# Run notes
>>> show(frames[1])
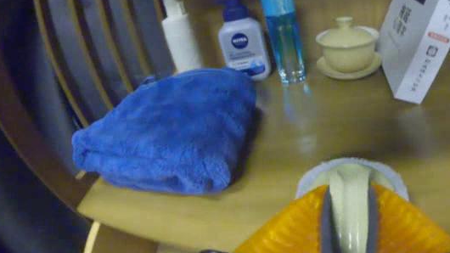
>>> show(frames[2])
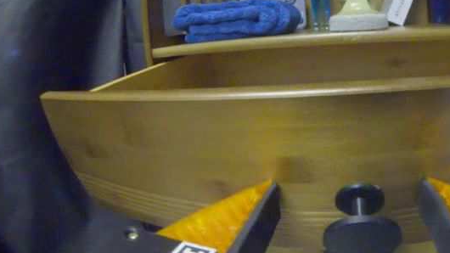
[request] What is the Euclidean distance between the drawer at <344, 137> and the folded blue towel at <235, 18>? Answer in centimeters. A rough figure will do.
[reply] 29cm
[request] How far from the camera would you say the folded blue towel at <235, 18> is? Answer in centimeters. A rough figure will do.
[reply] 36cm
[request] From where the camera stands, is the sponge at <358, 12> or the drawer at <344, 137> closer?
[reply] the drawer
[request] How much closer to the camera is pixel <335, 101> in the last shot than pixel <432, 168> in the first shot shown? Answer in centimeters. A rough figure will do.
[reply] 5cm
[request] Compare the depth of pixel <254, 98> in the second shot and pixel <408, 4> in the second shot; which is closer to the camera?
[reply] pixel <254, 98> in the second shot
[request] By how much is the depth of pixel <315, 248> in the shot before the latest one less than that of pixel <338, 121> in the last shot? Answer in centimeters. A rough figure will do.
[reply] 4cm
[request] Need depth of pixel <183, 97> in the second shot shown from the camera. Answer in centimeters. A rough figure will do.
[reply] 16cm
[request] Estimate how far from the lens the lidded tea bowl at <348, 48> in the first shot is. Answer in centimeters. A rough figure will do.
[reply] 28cm
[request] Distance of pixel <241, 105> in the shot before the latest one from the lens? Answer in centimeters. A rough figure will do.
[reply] 27cm
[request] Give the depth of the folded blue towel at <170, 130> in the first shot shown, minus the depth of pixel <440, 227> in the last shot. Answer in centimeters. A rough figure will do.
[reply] 14cm
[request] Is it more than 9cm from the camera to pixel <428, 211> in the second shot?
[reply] yep
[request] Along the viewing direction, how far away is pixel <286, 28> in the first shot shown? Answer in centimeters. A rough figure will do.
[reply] 31cm
